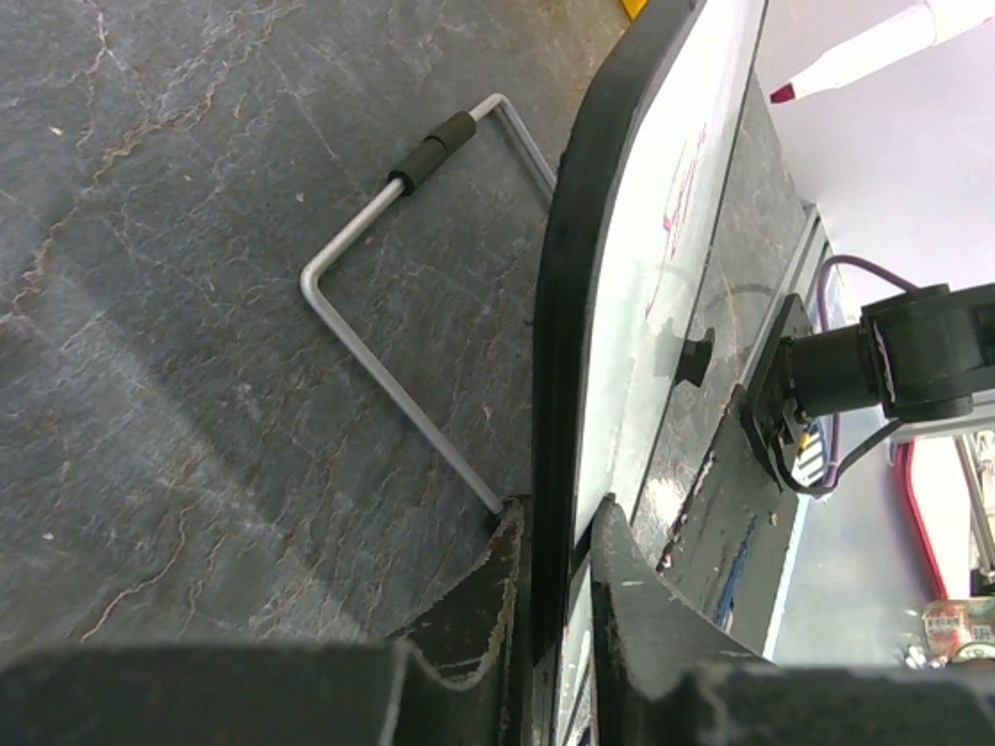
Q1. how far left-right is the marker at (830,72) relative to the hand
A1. It's 5.9 cm right.

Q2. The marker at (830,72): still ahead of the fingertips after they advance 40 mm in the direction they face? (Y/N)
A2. Y.

